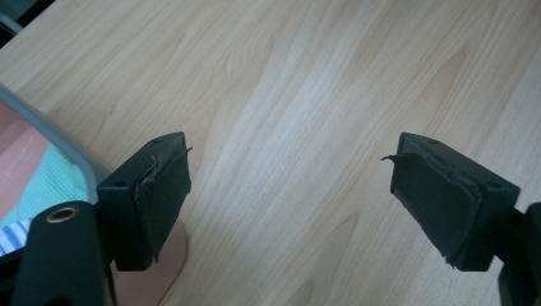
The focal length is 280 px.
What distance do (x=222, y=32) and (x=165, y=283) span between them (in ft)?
0.730

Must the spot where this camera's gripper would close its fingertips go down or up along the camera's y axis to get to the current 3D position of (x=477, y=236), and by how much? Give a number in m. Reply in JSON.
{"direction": "down", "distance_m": 0.019}

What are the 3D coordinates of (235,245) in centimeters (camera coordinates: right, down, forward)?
(-2.3, 6.0, 18.0)

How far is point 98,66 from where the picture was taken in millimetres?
295

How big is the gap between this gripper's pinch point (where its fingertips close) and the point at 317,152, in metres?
0.084

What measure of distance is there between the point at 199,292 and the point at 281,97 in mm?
149

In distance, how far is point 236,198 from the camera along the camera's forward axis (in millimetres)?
193

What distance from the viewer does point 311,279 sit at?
16.1 centimetres

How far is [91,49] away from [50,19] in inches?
4.55

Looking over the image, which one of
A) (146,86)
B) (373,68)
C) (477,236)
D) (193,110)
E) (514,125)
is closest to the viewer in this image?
(477,236)

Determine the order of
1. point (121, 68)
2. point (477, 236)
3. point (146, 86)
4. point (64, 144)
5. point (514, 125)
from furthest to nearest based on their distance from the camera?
point (121, 68) > point (146, 86) > point (514, 125) > point (64, 144) > point (477, 236)

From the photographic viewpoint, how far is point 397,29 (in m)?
0.220

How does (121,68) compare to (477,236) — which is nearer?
(477,236)

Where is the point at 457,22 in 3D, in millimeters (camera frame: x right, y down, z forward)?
(143, -100, 210)

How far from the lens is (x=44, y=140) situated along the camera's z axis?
0.841 feet

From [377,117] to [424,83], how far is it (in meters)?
0.043

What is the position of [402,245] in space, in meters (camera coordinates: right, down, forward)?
(0.075, 0.053, 0.157)

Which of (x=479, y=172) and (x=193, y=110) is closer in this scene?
(x=479, y=172)

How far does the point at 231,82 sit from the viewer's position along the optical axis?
9.43 inches

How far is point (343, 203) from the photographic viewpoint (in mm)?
174

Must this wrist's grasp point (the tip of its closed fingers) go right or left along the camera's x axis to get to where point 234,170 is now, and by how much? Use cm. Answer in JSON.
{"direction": "left", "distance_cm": 3.7}

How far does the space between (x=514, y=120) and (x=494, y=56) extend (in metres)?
0.052

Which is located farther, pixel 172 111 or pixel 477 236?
pixel 172 111

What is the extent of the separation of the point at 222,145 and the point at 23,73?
29.2 cm

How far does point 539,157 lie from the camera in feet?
0.520

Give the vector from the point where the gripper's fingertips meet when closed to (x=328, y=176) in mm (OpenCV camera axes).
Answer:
(28, 14, 72)

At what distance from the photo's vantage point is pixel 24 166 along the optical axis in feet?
0.816
